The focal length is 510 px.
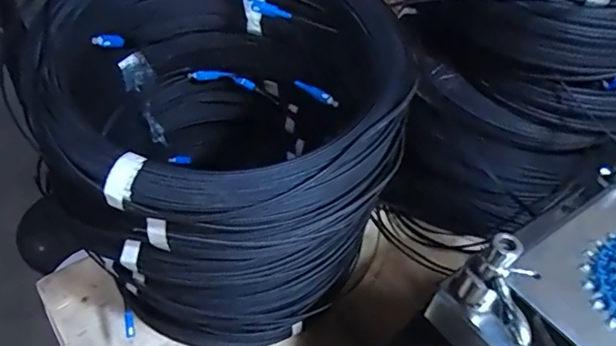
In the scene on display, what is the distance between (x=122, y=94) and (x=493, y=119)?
442mm

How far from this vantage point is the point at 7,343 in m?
1.50

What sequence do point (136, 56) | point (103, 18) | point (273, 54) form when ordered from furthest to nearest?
1. point (273, 54)
2. point (136, 56)
3. point (103, 18)

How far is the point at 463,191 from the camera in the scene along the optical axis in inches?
27.56

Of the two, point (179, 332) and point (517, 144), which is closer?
point (179, 332)

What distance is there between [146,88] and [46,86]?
0.21 metres

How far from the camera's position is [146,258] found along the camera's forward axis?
392 millimetres

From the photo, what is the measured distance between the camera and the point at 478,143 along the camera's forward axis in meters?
0.67

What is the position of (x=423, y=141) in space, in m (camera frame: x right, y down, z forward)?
(0.146, -0.040, 0.674)

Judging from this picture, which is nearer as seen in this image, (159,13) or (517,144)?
(159,13)

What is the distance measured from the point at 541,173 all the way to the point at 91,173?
1.826ft

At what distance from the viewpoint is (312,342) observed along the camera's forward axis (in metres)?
0.64

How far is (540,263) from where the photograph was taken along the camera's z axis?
39.4 cm

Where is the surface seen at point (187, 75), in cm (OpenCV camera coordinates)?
(-14.3, -11.4, 58.1)

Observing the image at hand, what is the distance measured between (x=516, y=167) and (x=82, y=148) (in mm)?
542

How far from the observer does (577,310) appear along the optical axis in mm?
368

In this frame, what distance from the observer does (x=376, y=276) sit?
68.0 cm

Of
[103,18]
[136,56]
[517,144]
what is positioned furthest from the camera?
[517,144]

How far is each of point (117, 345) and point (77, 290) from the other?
9.7 cm

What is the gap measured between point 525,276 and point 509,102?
12.25 inches

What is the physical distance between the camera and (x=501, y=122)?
0.65 m

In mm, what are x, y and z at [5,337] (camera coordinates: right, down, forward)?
(-957, 520, 1497)

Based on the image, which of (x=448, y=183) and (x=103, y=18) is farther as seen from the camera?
(x=448, y=183)
